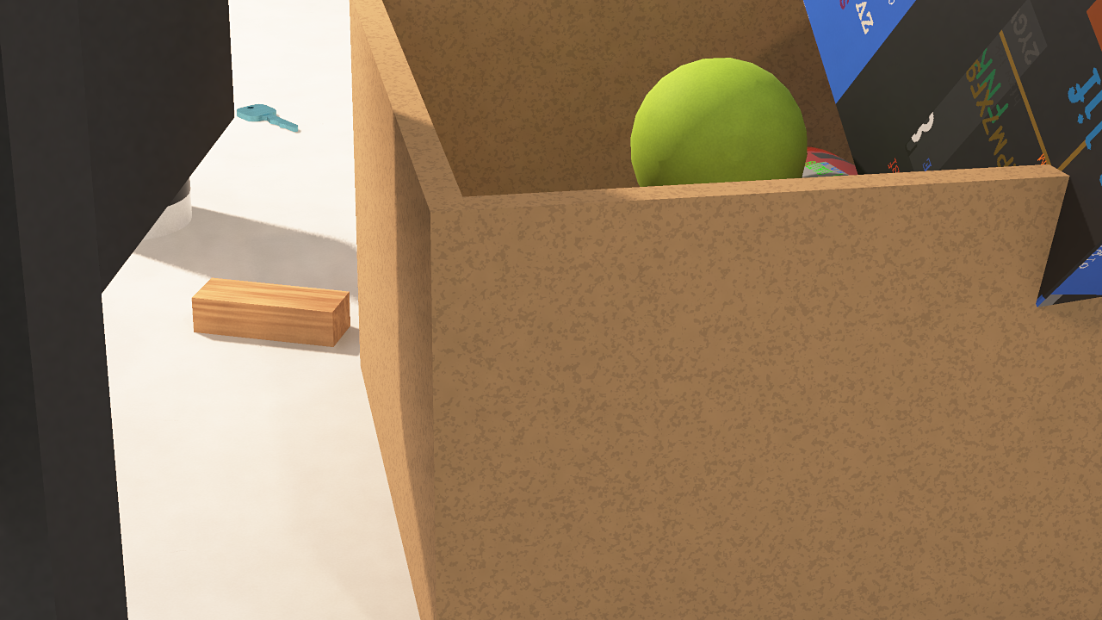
Please verify whether the lens is less than 1200 millimetres from the spot at pixel <1019, 33>. Yes
Based on this photo, what's the distance between the spot at pixel <807, 173> and the key at <264, 114> in mm? Use a full sentence. Measured in 3D, the distance from the spot at pixel <807, 173> to the key at <264, 114> is 507 millimetres.
If I drew a straight line from the spot at pixel <740, 423> to the block at <271, 312>, how long would it be in mm? Use a full sentence. The direct distance between the spot at pixel <740, 423> and the block at <271, 312> works out to 332 millimetres.
How far from the camera would you say the spot at pixel <740, 423> is in mm? Use a full sentence. Along the camera's viewing axis, the spot at pixel <740, 423> is 689 millimetres out.
Estimate how far the spot at pixel <991, 390> lies from the spot at pixel <865, 204> in the physical scene. (in mm) Use a full sentence. The real-world distance between the spot at pixel <865, 204> and the spot at pixel <991, 390> is approximately 83 millimetres.
Please compute the straight-line distance between the spot at pixel <109, 489> and the spot at pixel <1019, 33>. (in mm) Use a full sentence. The straight-line distance between the spot at pixel <109, 489> and the spot at pixel <1019, 33> is 329 millimetres.
At what distance from the camera does the spot at pixel <991, 390> appear in mm? Use a full sentence. The depth at the spot at pixel <991, 390> is 701 millimetres.
Tell me the distance from the viewpoint to the key at <264, 114>. (in mm) Use a full sentence. Relative to the camera, the key at <264, 114> sits at a depth of 1253 millimetres.
